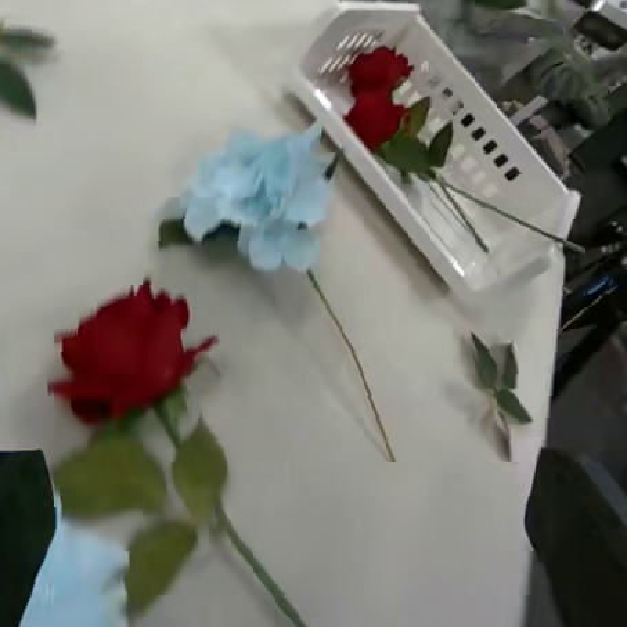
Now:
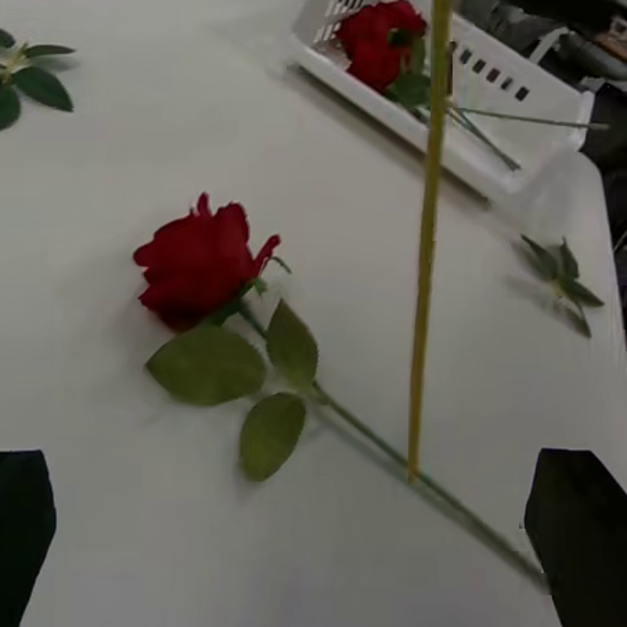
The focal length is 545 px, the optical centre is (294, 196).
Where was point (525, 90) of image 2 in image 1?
[516, 171]
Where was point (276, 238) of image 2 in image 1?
[214, 338]
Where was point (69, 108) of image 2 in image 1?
[32, 115]
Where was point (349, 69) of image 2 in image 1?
[347, 116]
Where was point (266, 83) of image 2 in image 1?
[257, 111]
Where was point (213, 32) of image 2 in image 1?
[216, 38]
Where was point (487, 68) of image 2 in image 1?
[486, 138]
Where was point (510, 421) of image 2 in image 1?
[406, 557]
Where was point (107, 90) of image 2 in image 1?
[81, 97]
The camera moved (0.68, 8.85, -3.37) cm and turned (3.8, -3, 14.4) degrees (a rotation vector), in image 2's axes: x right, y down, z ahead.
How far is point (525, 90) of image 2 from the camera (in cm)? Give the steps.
Match in image 1: (516, 171)
Lens distortion: small
Without the rotation = (516, 171) rotated by (-3.8, 3, -14.4) degrees = (540, 148)
Parallax in y = 148 - 90 = 58 px
Pixels from centre = 148 - 196 = -48 px
Depth = (focal length · move down - pixels from centre · move ahead) / parallax = (545 · 8.85 - (-48) · (-3.37)) / 58 = (4823.25 - 161.76) / 58 = 4661.49 / 58 = 80.4 cm
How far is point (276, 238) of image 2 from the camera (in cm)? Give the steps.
Match in image 1: (214, 338)
Lens distortion: small
Without the rotation = (214, 338) rotated by (-3.8, 3, -14.4) degrees = (284, 388)
Parallax in y = 388 - 238 = 150 px
Pixels from centre = 388 - 196 = 192 px
Depth = (focal length · move down - pixels from centre · move ahead) / parallax = (545 · 8.85 - 192 · (-3.37)) / 150 = (4823.25 - (-647.04)) / 150 = 5470.29 / 150 = 36.5 cm
